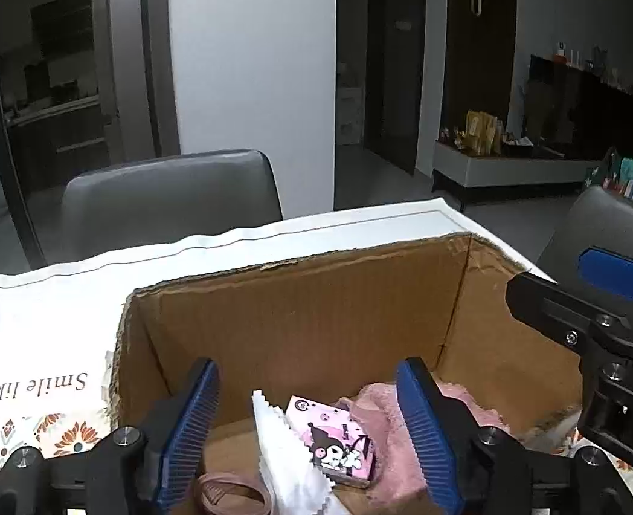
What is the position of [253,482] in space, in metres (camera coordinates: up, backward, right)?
(-0.147, -0.209, -0.041)

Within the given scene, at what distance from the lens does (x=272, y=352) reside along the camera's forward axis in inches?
9.37

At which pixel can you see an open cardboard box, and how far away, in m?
[312,306], 0.229 m

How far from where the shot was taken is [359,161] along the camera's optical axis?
318.6 centimetres

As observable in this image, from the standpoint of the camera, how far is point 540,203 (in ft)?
8.03

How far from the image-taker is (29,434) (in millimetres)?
239

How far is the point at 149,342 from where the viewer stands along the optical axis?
200 mm

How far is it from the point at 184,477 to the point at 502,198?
2.75 metres

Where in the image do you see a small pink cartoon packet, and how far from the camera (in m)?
(336,442), 0.229 m

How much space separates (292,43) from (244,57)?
0.578 feet

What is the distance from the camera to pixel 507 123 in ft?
8.15

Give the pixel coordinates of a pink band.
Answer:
[231,500]

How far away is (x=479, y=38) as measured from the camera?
204.7 cm

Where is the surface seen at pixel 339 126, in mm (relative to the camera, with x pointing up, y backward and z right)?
(1239, -3369, 218)

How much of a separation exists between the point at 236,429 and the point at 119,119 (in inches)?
56.38

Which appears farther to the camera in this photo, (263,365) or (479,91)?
(479,91)

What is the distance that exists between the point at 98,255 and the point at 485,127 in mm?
2324

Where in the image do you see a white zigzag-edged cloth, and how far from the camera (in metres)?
[291, 476], 0.184 metres

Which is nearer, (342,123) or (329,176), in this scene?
(329,176)

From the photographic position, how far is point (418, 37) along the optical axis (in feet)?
7.64

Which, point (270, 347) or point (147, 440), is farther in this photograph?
point (270, 347)
